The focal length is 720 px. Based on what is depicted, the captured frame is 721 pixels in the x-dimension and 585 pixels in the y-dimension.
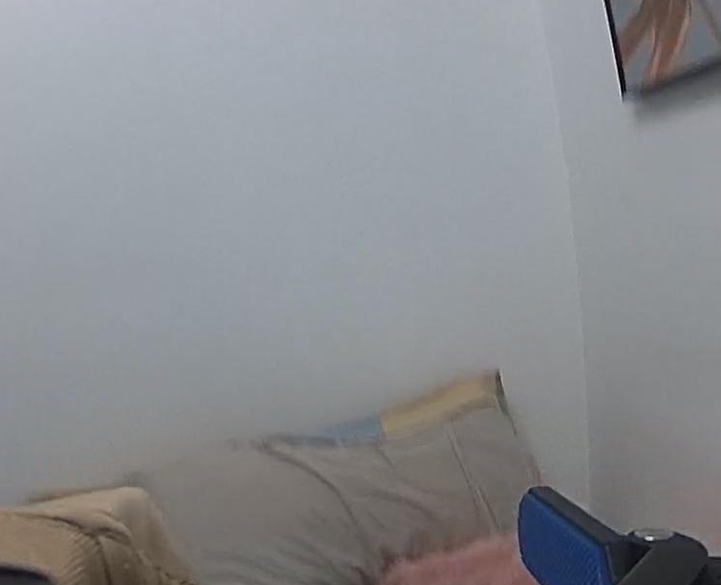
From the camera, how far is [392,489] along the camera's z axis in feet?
3.66

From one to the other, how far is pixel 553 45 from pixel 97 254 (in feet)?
3.06

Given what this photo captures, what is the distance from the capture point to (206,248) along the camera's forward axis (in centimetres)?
126.1

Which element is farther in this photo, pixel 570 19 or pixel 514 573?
pixel 570 19

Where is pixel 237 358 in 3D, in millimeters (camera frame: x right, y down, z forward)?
(-218, 116, 1272)

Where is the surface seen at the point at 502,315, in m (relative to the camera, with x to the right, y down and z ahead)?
(0.265, 0.041, 1.337)

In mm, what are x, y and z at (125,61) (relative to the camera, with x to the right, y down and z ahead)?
(-425, -426, 1227)

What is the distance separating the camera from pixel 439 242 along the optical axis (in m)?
1.32

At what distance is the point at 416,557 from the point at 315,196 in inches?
25.29

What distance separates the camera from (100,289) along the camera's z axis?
4.062 ft

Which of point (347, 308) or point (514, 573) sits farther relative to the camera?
point (347, 308)

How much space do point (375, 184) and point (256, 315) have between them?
31.7 cm

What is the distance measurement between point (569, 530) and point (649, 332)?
1.09 m

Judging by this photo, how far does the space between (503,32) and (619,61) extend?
1.114 feet

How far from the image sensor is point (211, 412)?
1268 mm

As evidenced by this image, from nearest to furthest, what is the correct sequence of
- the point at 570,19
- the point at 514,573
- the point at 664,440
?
1. the point at 514,573
2. the point at 664,440
3. the point at 570,19

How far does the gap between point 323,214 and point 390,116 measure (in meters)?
0.22

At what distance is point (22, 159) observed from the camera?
120.9 centimetres

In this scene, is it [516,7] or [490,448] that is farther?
[516,7]

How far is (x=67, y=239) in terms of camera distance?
122.7 cm

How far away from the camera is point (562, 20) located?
123.7 centimetres

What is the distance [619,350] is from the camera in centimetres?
122.3

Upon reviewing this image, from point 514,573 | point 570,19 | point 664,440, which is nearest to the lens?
point 514,573
